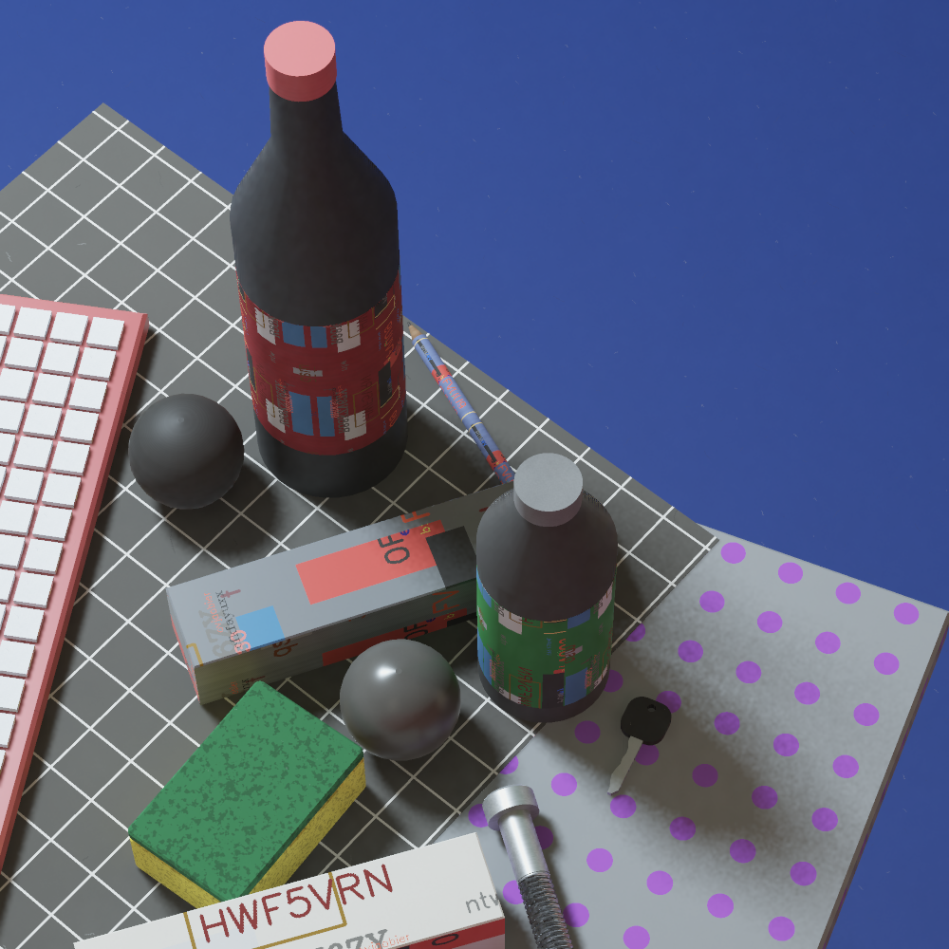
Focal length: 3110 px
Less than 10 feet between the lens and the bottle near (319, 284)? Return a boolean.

True

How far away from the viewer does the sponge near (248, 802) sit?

4.6 feet.

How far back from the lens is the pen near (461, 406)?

5.1 feet.

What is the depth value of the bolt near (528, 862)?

4.6 feet.

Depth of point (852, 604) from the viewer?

5.0 feet.

